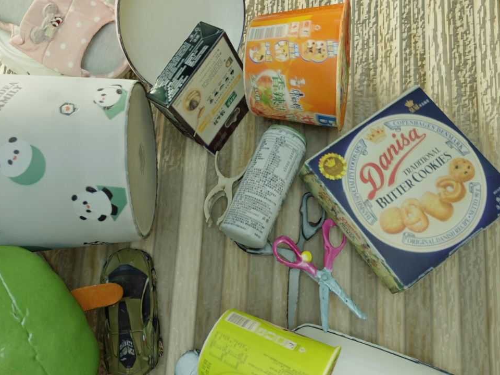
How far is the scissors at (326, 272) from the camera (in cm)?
55.2
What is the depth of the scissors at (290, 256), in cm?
57.5
